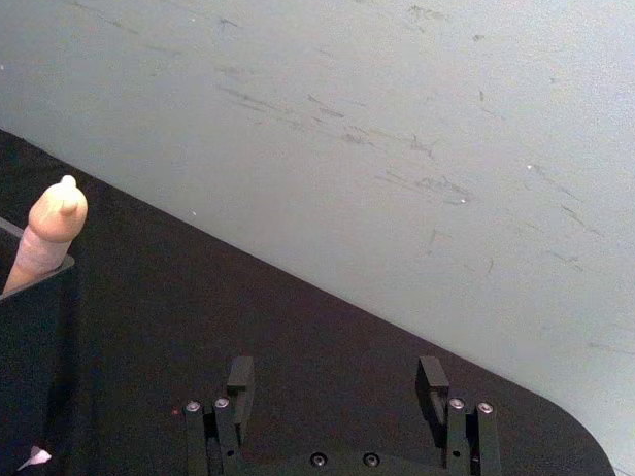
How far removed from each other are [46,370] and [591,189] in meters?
0.411

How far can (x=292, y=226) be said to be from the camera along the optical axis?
1.458ft

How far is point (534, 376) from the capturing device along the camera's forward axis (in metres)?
0.423

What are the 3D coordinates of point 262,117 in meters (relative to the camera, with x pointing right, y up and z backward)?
(-0.056, 0.122, -0.413)

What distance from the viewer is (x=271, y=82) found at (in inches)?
15.68

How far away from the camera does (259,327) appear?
1.181 ft

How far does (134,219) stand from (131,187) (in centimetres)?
7.6

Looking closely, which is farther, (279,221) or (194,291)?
(279,221)

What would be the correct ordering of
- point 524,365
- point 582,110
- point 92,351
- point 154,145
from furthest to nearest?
1. point 154,145
2. point 524,365
3. point 582,110
4. point 92,351

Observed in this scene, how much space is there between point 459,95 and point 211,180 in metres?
0.269

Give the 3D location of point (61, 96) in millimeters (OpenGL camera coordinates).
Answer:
(-300, 166, -472)

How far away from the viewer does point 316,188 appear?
42.2 cm

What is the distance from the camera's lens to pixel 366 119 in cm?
38.4

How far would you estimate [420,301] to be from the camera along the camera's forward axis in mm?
431

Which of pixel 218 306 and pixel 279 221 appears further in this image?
pixel 279 221

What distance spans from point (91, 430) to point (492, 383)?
0.348 m

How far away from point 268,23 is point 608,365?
46.8 cm

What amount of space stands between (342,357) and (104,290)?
0.692ft

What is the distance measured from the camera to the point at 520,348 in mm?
417

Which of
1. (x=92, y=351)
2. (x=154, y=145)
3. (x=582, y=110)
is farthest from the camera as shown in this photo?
(x=154, y=145)

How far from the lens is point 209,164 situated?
0.448 meters

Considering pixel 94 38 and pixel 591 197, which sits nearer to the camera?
pixel 591 197

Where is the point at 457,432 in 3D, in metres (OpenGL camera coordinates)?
(0.044, -0.061, -0.125)
